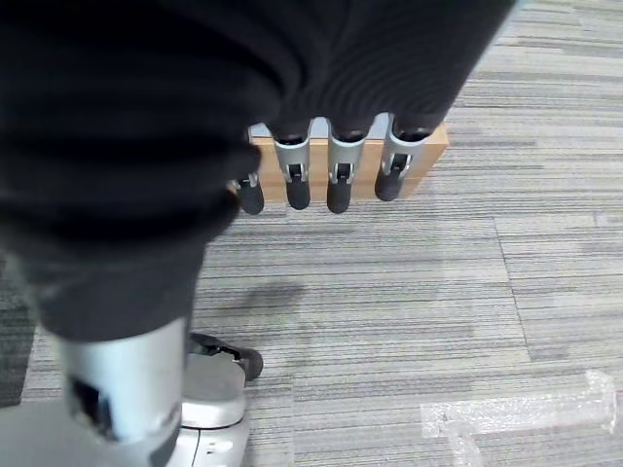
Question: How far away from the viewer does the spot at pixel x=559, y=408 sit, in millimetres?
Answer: I'd say 541 mm.

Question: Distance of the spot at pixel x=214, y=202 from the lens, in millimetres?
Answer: 70 mm or so.

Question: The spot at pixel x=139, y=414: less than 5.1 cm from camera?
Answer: no

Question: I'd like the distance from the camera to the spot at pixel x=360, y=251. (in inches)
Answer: 25.0 in from the camera.

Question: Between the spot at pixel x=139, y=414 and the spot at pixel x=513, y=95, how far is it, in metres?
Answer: Close to 1.030 m.

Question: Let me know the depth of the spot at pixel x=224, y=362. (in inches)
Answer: About 13.8 in from the camera.

